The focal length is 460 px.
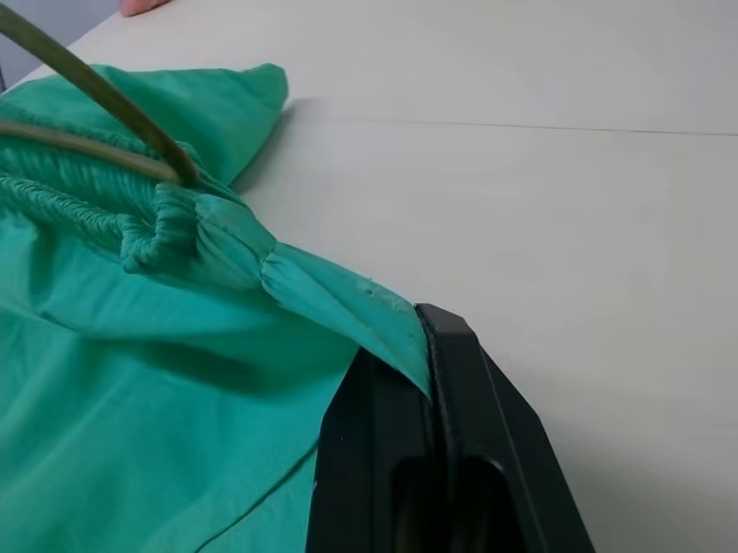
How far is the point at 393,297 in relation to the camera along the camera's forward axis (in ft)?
0.265

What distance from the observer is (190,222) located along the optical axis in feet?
0.296

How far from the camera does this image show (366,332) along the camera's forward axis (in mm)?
70

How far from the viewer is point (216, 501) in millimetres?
106

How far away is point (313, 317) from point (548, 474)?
0.133ft

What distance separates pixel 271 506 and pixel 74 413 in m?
0.099

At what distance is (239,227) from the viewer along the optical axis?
0.087 metres

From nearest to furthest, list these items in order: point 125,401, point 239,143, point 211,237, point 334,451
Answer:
point 334,451 < point 211,237 < point 125,401 < point 239,143

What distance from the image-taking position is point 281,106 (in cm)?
31.4

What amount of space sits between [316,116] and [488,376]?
11.67 inches

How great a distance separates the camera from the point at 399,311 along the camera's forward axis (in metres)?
0.077

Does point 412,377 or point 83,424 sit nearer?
point 412,377

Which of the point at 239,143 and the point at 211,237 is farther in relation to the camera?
the point at 239,143

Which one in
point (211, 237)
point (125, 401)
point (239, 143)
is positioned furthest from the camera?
point (239, 143)

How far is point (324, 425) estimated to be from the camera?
6.3 cm

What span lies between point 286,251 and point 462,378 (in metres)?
0.039

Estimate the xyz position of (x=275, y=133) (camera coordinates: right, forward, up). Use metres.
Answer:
(-0.063, 0.326, 0.103)

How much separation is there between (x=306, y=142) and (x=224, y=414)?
0.229 m

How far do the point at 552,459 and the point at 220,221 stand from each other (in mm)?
69

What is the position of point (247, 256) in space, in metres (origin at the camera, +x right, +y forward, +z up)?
(-0.021, 0.084, 0.004)

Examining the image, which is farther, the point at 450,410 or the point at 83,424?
the point at 83,424

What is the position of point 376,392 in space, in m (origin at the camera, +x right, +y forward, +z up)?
(0.002, 0.064, -0.016)

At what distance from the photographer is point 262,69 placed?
302 millimetres
